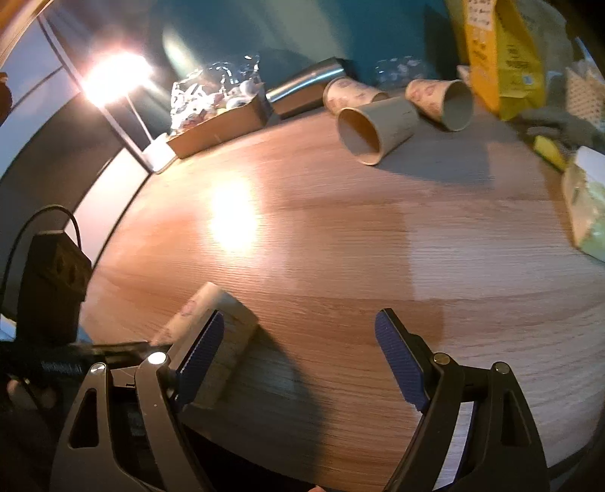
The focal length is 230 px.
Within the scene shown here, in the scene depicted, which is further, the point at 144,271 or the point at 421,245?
the point at 144,271

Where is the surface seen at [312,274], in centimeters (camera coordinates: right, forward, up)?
(1.1, 19.8, -2.3)

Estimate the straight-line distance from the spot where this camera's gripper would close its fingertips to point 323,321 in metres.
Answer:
0.05

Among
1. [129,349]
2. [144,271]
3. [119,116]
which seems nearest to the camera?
[129,349]

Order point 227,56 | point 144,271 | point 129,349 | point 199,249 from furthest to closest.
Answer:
point 227,56 > point 144,271 > point 199,249 > point 129,349

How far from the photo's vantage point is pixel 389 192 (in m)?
0.22

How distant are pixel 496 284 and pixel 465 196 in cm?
9.1

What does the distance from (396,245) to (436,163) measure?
0.12 meters

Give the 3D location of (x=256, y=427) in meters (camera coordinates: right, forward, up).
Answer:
(-0.033, 0.138, -0.138)

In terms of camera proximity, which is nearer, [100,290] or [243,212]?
[243,212]

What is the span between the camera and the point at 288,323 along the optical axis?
0.18 metres

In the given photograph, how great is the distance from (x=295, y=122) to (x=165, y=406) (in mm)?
438

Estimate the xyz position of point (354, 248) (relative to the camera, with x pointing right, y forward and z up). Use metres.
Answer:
(0.047, 0.196, -0.001)

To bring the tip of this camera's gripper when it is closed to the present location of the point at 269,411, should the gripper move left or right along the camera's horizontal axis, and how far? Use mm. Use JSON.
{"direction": "left", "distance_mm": 23}

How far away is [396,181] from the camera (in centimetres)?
22.0

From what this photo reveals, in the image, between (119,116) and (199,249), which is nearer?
(199,249)

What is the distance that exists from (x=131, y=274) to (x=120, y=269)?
6.3 centimetres

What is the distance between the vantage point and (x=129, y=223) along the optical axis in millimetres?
442

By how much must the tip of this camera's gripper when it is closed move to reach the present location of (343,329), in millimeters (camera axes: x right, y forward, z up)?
(31, 33, -23)

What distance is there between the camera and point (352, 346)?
0.15 meters

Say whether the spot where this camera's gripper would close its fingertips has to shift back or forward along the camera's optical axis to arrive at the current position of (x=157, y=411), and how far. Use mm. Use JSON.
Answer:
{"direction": "back", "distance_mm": 84}

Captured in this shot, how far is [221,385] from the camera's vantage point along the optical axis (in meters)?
0.15

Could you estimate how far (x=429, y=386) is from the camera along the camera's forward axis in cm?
6.0

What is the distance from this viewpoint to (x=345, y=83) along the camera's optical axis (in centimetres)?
27.6

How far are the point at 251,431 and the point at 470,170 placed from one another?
31.6 cm

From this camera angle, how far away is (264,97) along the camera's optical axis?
0.42 m

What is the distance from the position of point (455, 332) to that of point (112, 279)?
516 millimetres
